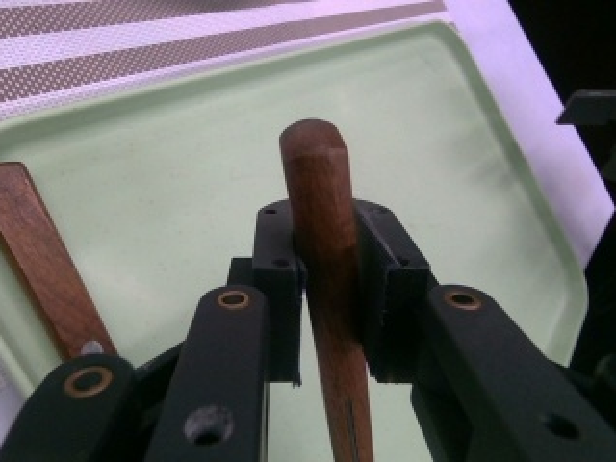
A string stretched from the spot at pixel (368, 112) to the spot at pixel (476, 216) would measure 12 centimetres.
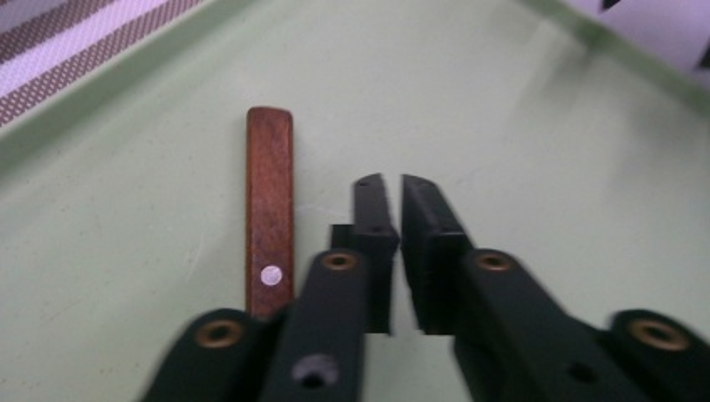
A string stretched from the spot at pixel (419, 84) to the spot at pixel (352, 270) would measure 13 centimetres.
